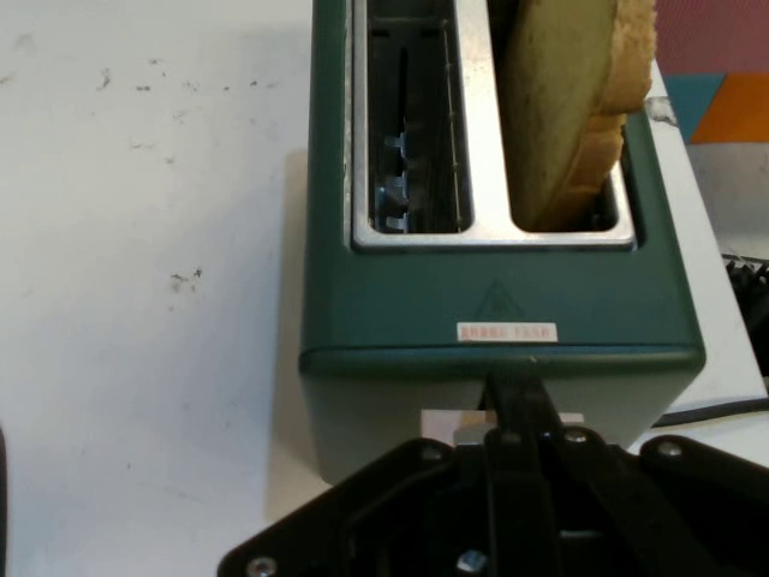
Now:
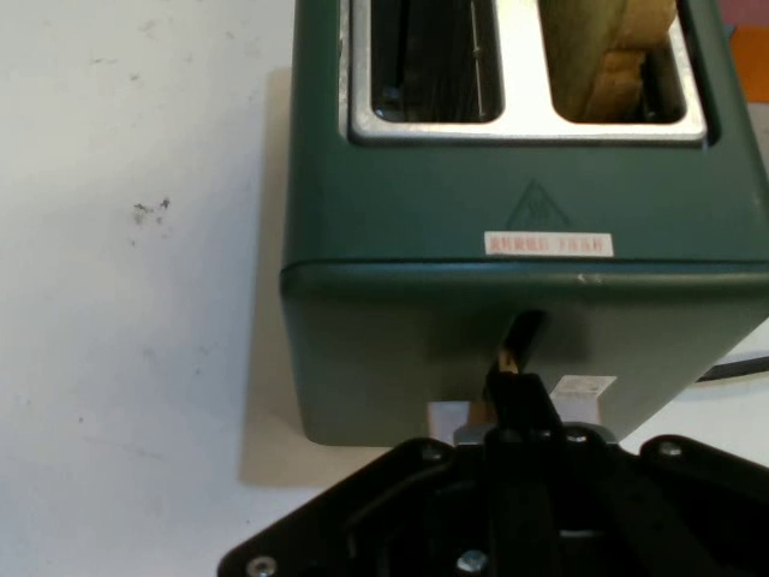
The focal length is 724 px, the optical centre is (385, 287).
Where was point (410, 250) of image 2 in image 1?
[399, 338]
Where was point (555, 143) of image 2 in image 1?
[513, 248]
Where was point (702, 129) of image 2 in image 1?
[630, 235]
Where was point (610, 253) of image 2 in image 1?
[555, 338]
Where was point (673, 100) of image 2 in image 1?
[610, 209]
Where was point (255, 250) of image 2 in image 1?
[276, 313]
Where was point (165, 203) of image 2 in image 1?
[198, 273]
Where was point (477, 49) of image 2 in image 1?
[456, 164]
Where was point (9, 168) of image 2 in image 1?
[62, 244]
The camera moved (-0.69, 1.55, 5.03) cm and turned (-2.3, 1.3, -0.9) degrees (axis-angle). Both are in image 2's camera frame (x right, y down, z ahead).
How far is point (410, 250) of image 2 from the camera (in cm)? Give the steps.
In image 1: (399, 338)
Lens distortion: small
With the camera's turn undone = (399, 338) rotated by (2.3, -1.3, 0.9) degrees = (382, 309)
Disparity in y = 309 - 250 = 59 px
Pixels from centre = 309 - 287 = 22 px
Depth = (focal length * move down - pixels from centre * move ahead) / disparity = (724 * 1.55 - 22 * 5.03) / 59 = (1122.2 - 110.66) / 59 = 1011.54 / 59 = 17.1 cm
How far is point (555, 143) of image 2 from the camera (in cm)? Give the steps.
In image 1: (513, 248)
Lens distortion: small
With the camera's turn undone = (513, 248) rotated by (2.3, -1.3, 0.9) degrees = (497, 221)
Disparity in y = 221 - 143 = 78 px
Pixels from centre = 221 - 287 = -66 px
Depth = (focal length * move down - pixels from centre * move ahead) / disparity = (724 * 1.55 - (-66) * 5.03) / 78 = (1122.2 - (-331.98)) / 78 = 1454.18 / 78 = 18.6 cm
